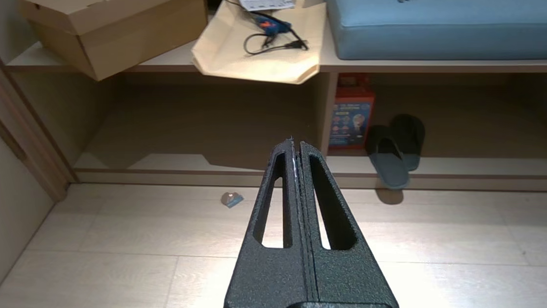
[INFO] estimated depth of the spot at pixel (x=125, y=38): 71.4 centimeters
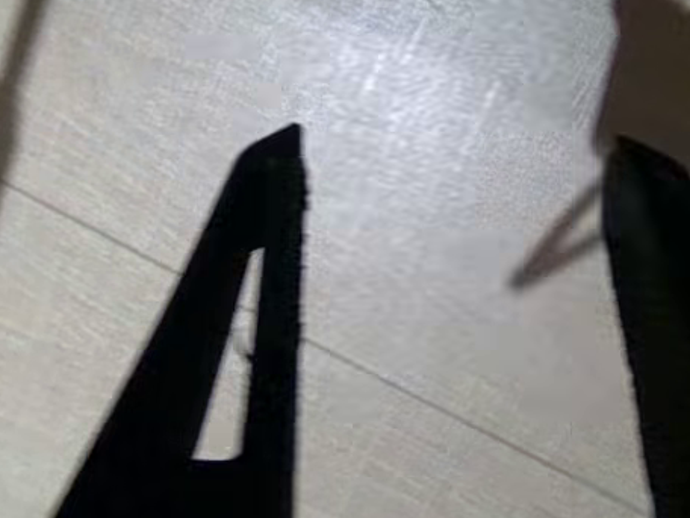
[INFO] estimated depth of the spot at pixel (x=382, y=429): 42.0 centimeters
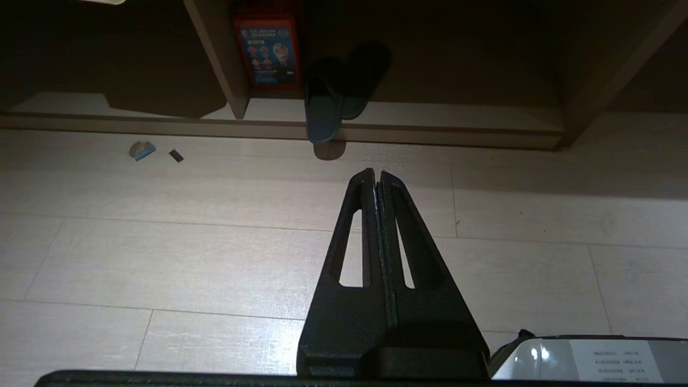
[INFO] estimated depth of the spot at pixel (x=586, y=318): 70.9 centimeters
